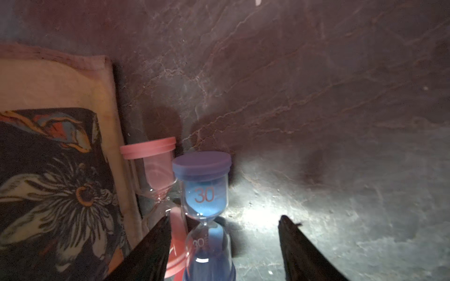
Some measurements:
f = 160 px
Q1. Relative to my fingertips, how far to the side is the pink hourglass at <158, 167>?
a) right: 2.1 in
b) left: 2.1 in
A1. b)

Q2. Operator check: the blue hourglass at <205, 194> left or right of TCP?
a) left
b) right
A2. a)

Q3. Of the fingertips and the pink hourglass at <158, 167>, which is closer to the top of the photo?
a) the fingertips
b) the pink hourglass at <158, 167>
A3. b)

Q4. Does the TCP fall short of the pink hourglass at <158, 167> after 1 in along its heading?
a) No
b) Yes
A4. b)

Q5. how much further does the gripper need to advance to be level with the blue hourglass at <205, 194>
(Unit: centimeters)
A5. 1.6 cm.

